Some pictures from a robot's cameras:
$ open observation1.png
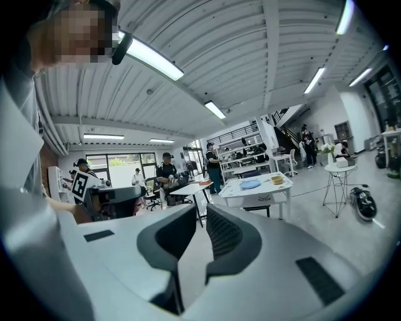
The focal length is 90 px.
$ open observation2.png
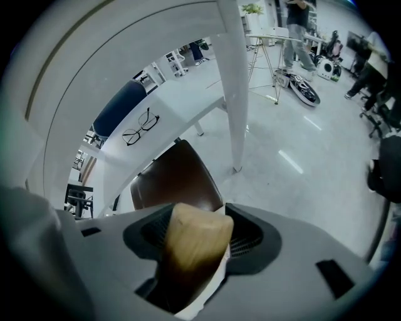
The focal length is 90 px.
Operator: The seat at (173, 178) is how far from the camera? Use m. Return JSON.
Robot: {"answer_m": 0.37}
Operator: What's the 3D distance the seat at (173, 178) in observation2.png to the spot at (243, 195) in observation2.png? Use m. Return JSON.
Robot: {"answer_m": 0.50}
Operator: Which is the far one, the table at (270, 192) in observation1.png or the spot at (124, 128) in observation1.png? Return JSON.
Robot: {"answer": "spot at (124, 128) in observation1.png"}
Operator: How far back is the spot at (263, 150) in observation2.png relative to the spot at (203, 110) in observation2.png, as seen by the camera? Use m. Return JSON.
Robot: {"answer_m": 0.45}
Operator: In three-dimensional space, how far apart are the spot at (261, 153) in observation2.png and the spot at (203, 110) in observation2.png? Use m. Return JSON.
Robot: {"answer_m": 0.65}
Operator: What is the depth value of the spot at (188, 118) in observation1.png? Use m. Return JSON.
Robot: {"answer_m": 3.21}
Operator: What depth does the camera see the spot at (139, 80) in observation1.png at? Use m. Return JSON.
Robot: {"answer_m": 1.26}
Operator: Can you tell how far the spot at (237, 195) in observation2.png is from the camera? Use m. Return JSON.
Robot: {"answer_m": 0.61}
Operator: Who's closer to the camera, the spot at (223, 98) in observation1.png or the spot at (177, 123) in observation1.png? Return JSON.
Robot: {"answer": "spot at (223, 98) in observation1.png"}
